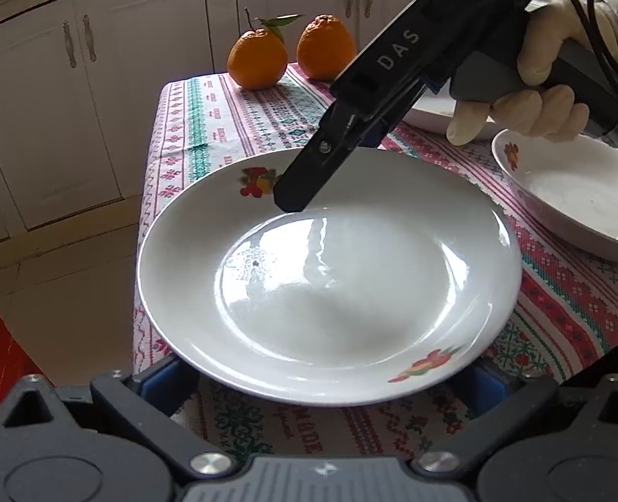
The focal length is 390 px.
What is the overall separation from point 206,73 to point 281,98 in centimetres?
73.8

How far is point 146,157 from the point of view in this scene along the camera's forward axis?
3.687 feet

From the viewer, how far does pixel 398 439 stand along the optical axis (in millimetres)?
131

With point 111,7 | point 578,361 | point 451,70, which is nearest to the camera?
point 578,361

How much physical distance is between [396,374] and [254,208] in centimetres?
14.2

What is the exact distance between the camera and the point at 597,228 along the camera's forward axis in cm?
22.1

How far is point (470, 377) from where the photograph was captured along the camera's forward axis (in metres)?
0.114

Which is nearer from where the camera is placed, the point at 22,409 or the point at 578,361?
the point at 22,409

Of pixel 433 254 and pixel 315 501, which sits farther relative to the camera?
pixel 433 254

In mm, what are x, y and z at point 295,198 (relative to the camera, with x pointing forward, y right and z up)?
(173, -6, 24)

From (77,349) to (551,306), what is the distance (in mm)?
1036

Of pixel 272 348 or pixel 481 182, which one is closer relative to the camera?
pixel 272 348

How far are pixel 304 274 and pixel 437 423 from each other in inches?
3.91

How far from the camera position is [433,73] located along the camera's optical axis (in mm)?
167

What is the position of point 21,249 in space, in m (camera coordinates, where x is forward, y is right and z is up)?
(1.096, -1.017, 0.010)

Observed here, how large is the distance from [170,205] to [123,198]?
1.116 metres

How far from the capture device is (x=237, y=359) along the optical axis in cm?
14.2

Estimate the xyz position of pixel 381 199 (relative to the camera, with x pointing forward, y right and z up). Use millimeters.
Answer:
(235, 44, 32)

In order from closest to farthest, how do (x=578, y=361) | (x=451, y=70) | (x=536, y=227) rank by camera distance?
(x=578, y=361)
(x=451, y=70)
(x=536, y=227)

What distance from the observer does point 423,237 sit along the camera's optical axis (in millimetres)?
210

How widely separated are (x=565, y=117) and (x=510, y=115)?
32 millimetres

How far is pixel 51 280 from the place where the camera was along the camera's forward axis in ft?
3.455

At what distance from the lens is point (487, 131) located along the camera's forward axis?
1.020 ft
